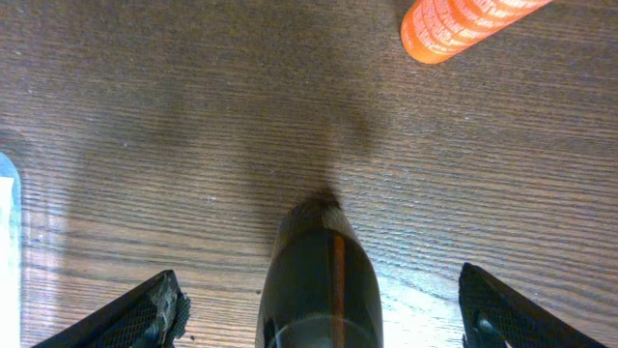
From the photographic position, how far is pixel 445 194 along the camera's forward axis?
0.147 metres

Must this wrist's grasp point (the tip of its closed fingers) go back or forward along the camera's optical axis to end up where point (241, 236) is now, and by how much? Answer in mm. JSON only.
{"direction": "forward", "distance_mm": 54}

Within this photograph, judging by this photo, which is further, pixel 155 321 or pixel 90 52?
pixel 90 52

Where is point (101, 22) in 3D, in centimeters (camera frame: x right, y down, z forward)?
(-9.1, -6.7, 13.8)

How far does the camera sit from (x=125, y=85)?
14.1 centimetres

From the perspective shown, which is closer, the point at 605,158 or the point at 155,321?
the point at 155,321

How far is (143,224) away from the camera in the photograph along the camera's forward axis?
0.148 m

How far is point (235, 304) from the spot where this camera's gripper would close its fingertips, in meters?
0.073

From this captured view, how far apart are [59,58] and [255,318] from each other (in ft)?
0.493

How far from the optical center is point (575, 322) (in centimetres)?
15.4

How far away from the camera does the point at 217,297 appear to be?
15.2 cm

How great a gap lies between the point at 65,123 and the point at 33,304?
91mm

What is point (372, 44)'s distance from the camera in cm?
13.9

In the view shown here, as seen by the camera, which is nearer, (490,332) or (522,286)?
(490,332)

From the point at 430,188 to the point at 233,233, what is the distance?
0.312ft

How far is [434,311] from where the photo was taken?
6.03 inches

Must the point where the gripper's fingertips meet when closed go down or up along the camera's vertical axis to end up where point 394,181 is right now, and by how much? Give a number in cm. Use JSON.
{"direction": "up", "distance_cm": 3.1}

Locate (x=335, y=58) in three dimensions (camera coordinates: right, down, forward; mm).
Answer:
(13, -51, 140)

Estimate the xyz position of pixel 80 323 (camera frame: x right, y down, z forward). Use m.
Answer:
(-0.046, 0.030, 0.063)

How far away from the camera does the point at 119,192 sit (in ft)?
0.479

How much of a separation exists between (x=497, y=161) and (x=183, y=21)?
0.157 metres

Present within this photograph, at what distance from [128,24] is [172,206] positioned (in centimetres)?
8.4

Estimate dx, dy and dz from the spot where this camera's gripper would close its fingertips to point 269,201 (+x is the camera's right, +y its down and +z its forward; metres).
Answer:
(-0.017, -0.021, 0.052)

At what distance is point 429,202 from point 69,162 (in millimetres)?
169

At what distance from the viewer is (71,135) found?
143mm
